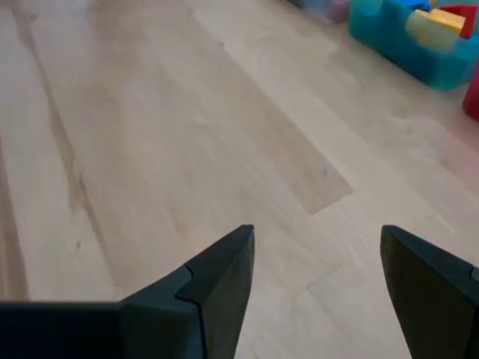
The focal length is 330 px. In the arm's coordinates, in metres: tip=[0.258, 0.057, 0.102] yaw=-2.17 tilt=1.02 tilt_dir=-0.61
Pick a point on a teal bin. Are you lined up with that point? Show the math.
Teal bin: at (437, 55)
Going straight down, the gripper lands at: (299, 325)
Error right in the picture ≈ 0.156 m
Error up in the picture ≈ 0.276 m
Picture right, in the arm's axes = (cos(yaw), sin(yaw)) = (cos(-2.17), sin(-2.17)) = (-0.564, -0.826)
Picture up, in the arm's axes = (-sin(yaw), cos(yaw)) = (0.826, -0.564)
Move = error right · picture right + error up · picture up = 0.156 · (-0.564, -0.826) + 0.276 · (0.826, -0.564) = (0.140, -0.285) m
Target = tip + move = (0.258, 0.057) + (0.140, -0.285) = (0.398, -0.228) m
Distance to move = √(0.140² + (-0.285)²) = 0.318 m
Lined up (within 0.02 m)? 0.318 ≥ 0.02, so no
